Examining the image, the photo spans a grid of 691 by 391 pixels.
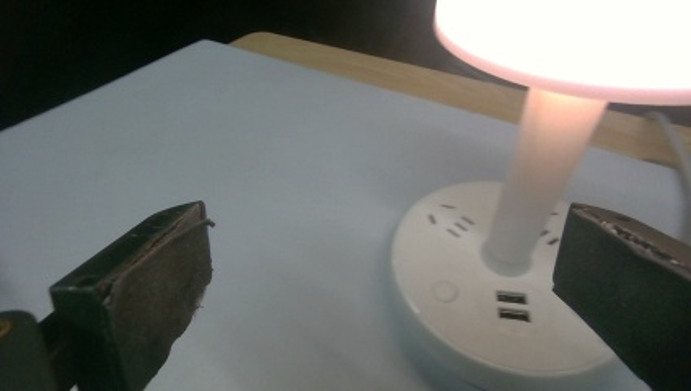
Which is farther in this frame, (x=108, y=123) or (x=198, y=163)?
(x=108, y=123)

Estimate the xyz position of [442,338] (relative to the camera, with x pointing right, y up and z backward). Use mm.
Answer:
(43, -62, -155)

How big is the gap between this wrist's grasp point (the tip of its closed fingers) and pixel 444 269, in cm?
8.2

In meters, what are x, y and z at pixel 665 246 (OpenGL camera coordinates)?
(0.061, -0.010, -0.067)

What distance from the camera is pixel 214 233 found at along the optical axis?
0.244 m

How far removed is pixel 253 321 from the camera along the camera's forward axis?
19.7 centimetres

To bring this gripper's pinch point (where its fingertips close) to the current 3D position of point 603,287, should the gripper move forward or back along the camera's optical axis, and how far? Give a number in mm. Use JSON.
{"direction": "back", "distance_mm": 38}

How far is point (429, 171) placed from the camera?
27.1 cm

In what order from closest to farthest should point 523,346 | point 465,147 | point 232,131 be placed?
point 523,346
point 465,147
point 232,131

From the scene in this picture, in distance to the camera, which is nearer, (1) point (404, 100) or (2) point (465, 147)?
(2) point (465, 147)

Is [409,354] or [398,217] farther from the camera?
[398,217]

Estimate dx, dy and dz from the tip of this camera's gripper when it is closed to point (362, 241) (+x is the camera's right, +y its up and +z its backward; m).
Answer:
(0.003, -0.021, -0.117)

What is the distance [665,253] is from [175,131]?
35.9 centimetres

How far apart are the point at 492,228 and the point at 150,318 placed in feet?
0.483

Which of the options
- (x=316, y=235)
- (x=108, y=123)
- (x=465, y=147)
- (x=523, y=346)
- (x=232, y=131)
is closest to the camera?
(x=523, y=346)

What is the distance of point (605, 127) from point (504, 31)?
268 millimetres

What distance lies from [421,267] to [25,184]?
0.333 meters

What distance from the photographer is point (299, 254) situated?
227mm

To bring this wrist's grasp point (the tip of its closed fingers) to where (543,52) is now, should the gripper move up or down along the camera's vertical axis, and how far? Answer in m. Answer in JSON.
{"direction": "up", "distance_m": 0.045}

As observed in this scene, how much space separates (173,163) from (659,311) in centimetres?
31.8

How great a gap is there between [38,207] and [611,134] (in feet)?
1.523

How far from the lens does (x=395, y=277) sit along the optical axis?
0.178 metres

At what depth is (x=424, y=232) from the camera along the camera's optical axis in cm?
19.4

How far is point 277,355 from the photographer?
18.3 centimetres

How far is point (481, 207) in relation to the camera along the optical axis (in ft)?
0.661

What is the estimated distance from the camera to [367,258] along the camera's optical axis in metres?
0.221

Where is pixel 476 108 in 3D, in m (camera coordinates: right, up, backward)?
(0.127, 0.084, -0.337)
